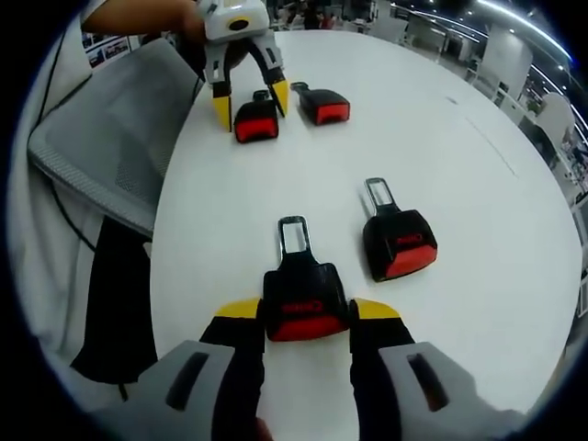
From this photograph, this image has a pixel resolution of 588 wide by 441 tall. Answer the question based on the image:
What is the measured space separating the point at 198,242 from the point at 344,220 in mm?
130

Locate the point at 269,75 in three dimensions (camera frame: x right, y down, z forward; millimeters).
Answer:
(-39, -188, 202)

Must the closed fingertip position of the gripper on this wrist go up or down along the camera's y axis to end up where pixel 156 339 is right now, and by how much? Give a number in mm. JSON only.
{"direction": "down", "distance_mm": 39}

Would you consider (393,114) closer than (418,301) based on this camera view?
No

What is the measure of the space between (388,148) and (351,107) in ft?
0.357

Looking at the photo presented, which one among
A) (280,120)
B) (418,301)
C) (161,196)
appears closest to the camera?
(418,301)

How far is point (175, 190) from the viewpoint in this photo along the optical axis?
186 mm

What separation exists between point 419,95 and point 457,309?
1.536 feet

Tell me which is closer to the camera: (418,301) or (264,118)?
(418,301)

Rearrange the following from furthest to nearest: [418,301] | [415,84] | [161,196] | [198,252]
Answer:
[415,84], [161,196], [198,252], [418,301]

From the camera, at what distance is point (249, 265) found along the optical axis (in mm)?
146

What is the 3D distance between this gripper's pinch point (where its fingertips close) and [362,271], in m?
0.052

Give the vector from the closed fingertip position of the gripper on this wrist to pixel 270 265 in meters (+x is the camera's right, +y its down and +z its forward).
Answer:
(-0.026, -0.027, 0.020)

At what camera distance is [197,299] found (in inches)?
5.11

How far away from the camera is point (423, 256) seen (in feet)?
0.398

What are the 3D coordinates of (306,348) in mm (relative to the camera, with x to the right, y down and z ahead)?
(5, 89, 114)

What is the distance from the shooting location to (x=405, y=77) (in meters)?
0.390

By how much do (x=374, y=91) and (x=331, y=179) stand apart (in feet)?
0.943

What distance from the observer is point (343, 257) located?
148 mm

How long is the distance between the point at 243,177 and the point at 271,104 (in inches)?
4.32

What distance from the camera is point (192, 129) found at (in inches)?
9.88

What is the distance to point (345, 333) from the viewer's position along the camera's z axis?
0.391 feet

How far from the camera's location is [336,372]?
10.4 cm

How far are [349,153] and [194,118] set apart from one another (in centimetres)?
26.9

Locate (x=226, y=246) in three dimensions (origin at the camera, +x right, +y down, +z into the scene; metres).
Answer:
(-0.061, 0.022, 0.154)

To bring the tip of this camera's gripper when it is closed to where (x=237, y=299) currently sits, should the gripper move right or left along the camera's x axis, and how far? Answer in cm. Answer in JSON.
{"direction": "left", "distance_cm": 5.0}

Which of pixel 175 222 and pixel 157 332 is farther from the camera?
pixel 175 222
